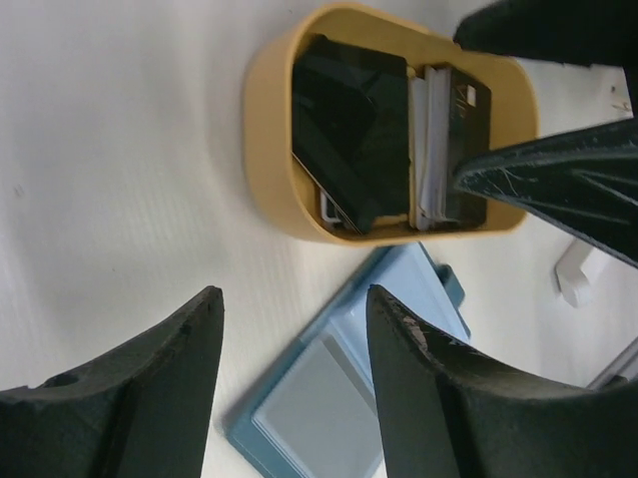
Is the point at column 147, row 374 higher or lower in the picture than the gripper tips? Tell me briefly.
In the picture, the point at column 147, row 374 appears lower than the gripper tips.
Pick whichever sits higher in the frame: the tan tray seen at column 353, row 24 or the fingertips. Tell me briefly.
The tan tray seen at column 353, row 24 is higher in the frame.
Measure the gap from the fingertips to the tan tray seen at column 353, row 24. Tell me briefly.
Measured from the fingertips, the tan tray seen at column 353, row 24 is 12.6 centimetres away.
